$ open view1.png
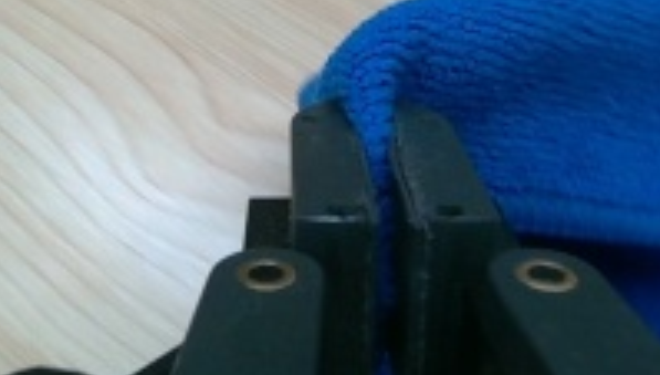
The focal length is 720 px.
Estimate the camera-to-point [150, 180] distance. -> ~7.5 inches
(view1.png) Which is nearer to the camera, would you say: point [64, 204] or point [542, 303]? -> point [542, 303]
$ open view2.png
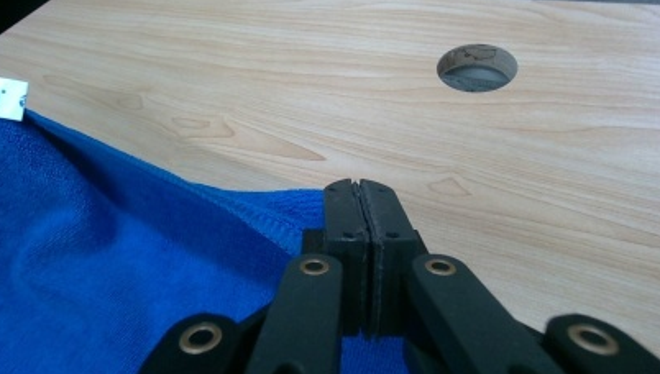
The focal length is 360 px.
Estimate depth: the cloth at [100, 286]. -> ~7.6 inches
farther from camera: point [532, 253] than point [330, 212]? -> yep
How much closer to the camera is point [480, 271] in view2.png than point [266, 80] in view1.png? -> 1.7 inches
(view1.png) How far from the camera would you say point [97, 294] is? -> ~6.9 inches
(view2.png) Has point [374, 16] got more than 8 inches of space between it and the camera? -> yep
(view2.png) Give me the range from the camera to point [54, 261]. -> ~8.0 inches
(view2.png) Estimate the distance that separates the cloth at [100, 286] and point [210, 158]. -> ~3.9 inches
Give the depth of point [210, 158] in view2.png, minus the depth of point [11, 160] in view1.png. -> 1.7 inches
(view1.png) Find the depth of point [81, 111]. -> ~7.9 inches
